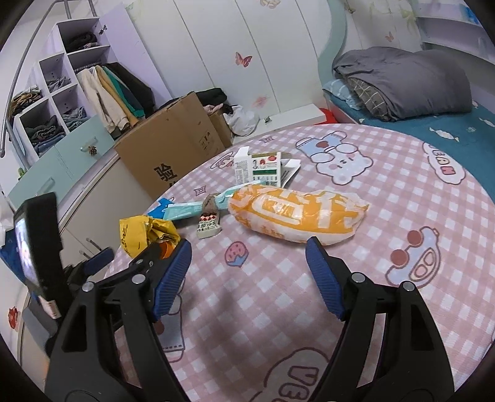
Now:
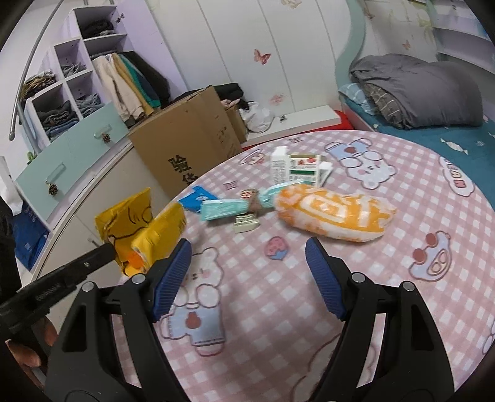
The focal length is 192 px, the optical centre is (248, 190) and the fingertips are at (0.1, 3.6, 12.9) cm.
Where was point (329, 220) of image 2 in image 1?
[284, 222]
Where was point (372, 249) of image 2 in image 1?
[341, 252]
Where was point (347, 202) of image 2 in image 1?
[305, 200]
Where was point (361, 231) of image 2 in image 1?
[322, 233]
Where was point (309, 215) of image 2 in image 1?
[262, 218]
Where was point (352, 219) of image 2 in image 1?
[309, 220]
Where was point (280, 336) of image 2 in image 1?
[235, 347]
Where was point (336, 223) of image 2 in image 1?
[291, 225]
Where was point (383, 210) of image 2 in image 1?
[351, 208]
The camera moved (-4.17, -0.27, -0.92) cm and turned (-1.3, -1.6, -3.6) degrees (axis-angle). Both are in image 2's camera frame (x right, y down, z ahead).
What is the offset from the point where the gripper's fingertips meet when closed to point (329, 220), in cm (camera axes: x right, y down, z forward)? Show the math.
Same point in image 1: (284, 222)
Lens distortion: too large to triangulate
Depth by eye ≈ 15.9 cm
Right of the camera ≈ 7.2 cm
Down from the camera ≈ 2.6 cm
Offset = (right, down, depth) - fingertips = (7.2, 2.6, 15.9) - (0.1, 3.6, 12.9) = (7.1, -1.0, 3.0) cm
Would closing now pinch that exact spot? no
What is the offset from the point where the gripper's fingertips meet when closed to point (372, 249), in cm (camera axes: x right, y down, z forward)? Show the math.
Same point in image 1: (341, 252)
Lens distortion: too large to triangulate
Depth by eye ≈ 15.1 cm
Right of the camera ≈ 12.0 cm
Down from the camera ≈ 5.7 cm
Offset = (right, down, depth) - fingertips = (12.0, 5.7, 15.1) - (0.1, 3.6, 12.9) = (11.9, 2.1, 2.2) cm
Would closing now pinch that exact spot? no
